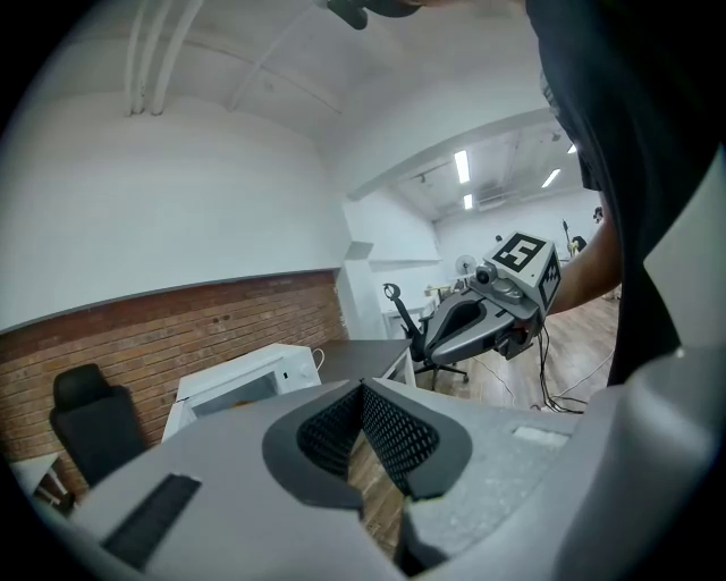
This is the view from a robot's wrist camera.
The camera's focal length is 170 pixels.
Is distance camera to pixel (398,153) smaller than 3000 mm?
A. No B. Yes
B

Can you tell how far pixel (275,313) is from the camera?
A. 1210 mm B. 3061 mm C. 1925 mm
A

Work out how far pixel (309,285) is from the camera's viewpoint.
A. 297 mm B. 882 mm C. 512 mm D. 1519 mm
D

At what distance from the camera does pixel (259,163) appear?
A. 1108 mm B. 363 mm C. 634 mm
A

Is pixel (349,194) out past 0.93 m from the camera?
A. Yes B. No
A

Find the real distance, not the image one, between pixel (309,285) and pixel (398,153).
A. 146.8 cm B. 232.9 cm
A

